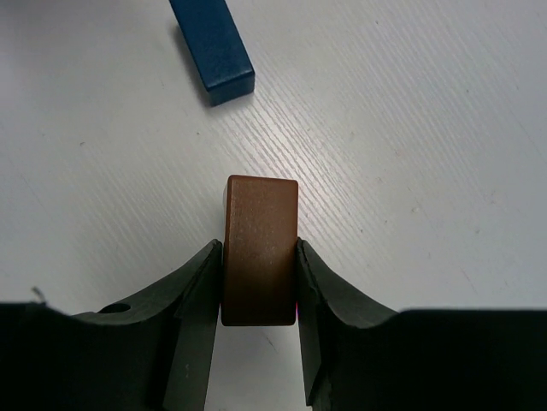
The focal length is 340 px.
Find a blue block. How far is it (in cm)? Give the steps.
Pixel: (206, 21)
Opposite edges: (191, 54), (239, 34)
Apparent size = √((239 − 191)² + (54 − 34)²) = 52 px
Physical size ≈ 2.9 cm
Depth = focal length × physical size / apparent size = 340 × 2.9 / 52 = 19.0 cm
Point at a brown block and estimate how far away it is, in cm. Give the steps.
Pixel: (259, 297)
Opposite edges: (258, 324), (261, 177)
Apparent size = √((261 − 258)² + (324 − 177)²) = 147 px
Physical size ≈ 5.8 cm
Depth = focal length × physical size / apparent size = 340 × 5.8 / 147 = 13.4 cm
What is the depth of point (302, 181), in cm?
21.8
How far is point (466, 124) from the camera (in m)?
0.229
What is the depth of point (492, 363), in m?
0.031
